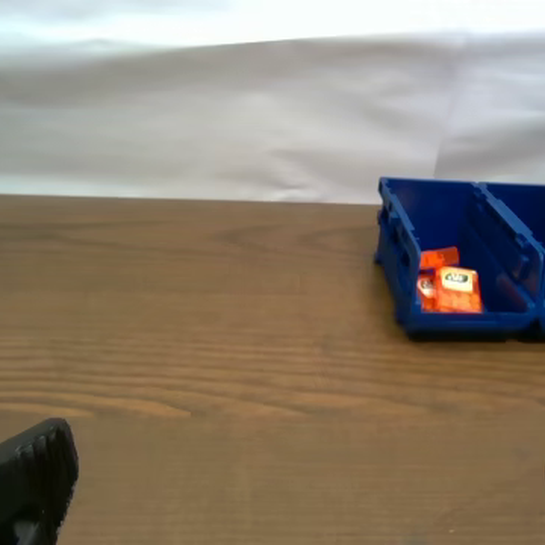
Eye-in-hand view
How far should you strafe to line up with the orange box seen at 457,282? Reply in plain English.
Answer: Close to 11.2 centimetres to the right.
How much reach is still needed along the approach axis to get level with the orange box seen at 457,282? Reply in plain English.
Answer: It's 30.3 centimetres.
